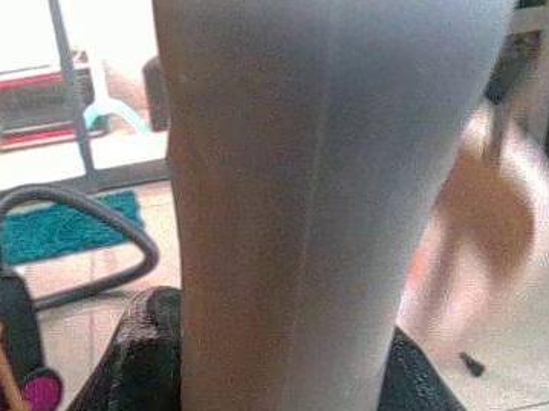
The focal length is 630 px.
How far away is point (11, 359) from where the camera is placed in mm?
1009

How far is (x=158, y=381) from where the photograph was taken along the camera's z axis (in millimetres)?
63

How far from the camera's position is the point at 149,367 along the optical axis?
0.065 m

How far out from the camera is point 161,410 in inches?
2.37

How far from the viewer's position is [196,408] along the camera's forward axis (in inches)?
2.28

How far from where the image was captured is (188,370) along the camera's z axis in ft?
0.191

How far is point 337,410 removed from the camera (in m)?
0.055
